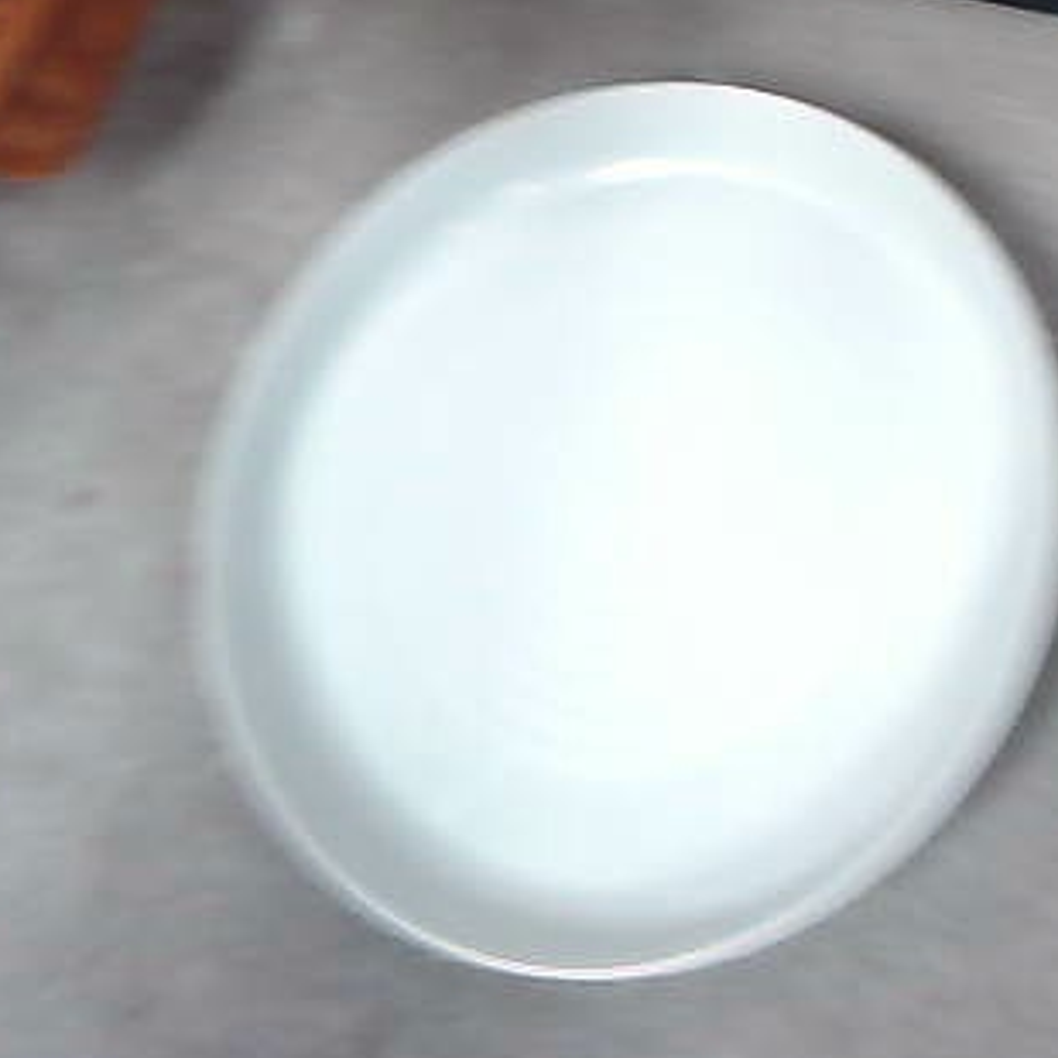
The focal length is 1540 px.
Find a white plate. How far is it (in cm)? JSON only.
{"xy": [635, 515], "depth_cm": 32.4}
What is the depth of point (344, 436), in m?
0.359
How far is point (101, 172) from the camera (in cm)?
42.9
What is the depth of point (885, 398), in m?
0.309
